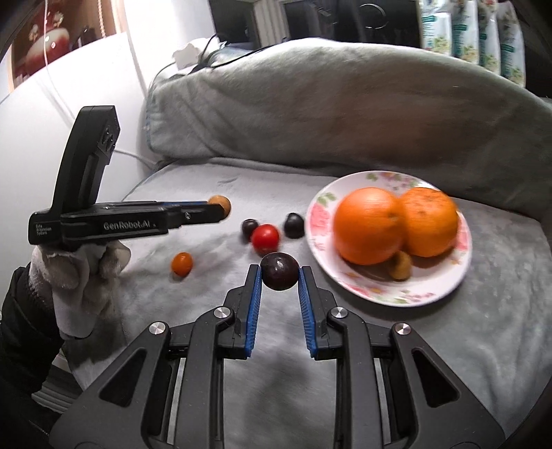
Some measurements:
**Question:** Does the dark plum near (278,267) surpass 1 centimetre in width?
**Answer:** yes

**Question:** What is the depth value of the big orange near (368,219)? (in centimetres) Spell it out.
**Answer:** fourteen centimetres

**Question:** dist the red tomato near (265,237) to the floral plate near (435,276)? (in centimetres) Spell it out.
**Answer:** seventeen centimetres

**Question:** Between the red tomato near (265,237) and the dark plum near (278,267), which is further from where the shot was taken?
**Answer:** the red tomato

